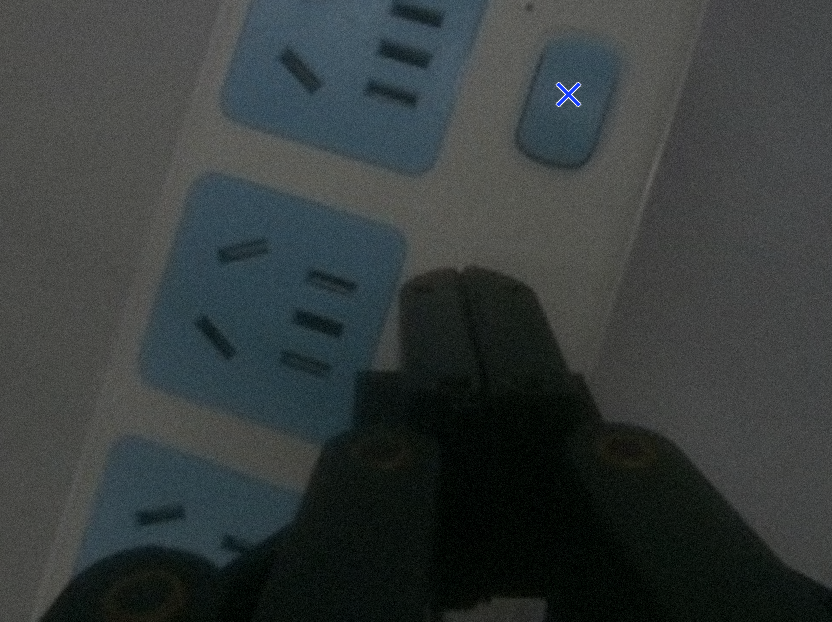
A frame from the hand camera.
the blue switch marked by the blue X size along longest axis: 1.8 cm
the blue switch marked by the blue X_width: 1.1 cm
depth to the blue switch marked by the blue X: 10.3 cm
